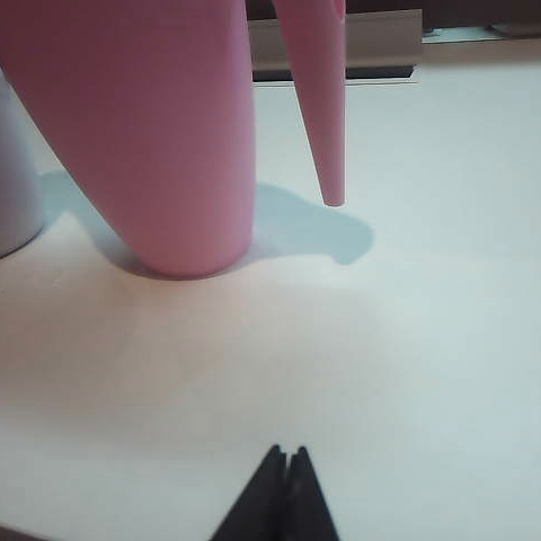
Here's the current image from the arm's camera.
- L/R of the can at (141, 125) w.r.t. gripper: left
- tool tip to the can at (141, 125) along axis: 188 millimeters
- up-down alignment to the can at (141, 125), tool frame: up: 10 millimeters
